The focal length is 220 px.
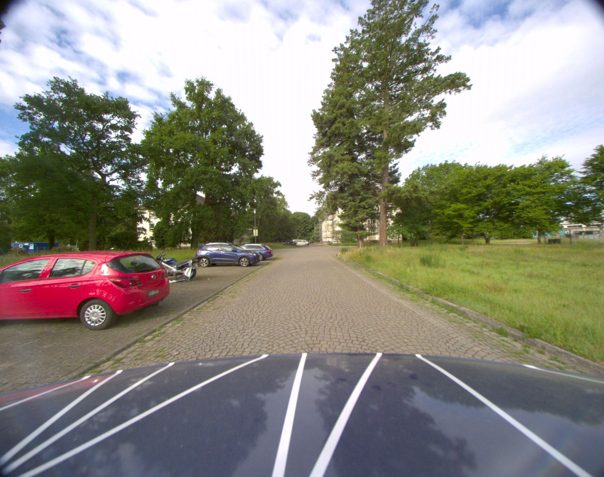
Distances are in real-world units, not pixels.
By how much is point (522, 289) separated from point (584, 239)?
46.2 meters

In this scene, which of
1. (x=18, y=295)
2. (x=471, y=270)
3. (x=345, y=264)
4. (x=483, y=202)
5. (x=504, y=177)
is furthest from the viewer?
(x=483, y=202)

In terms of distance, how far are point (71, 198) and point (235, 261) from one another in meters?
19.5

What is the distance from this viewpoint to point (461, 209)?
28.7m

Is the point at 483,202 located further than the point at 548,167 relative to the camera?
Yes

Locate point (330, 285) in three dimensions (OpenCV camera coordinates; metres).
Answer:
(1.04, 1.75, 8.10)

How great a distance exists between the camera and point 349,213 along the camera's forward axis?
25939 millimetres

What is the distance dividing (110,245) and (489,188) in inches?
1986

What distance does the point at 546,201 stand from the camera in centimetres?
2266

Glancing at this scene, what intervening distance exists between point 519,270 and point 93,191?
2996cm

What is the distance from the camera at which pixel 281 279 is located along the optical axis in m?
9.62

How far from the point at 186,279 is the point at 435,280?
947 centimetres

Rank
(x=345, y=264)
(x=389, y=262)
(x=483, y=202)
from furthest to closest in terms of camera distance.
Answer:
(x=483, y=202) → (x=345, y=264) → (x=389, y=262)

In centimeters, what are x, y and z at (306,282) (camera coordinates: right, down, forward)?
(18, 174, 859)

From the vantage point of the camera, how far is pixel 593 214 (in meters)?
18.7

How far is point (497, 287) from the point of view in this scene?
5734 millimetres

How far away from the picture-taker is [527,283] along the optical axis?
696 cm

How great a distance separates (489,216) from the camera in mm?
32184

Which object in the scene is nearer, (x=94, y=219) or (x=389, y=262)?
(x=389, y=262)

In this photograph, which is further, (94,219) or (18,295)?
(94,219)

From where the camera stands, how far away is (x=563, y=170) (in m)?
24.3

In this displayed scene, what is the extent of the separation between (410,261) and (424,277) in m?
5.30

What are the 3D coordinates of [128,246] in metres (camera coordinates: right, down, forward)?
(-24.11, 1.18, 31.14)
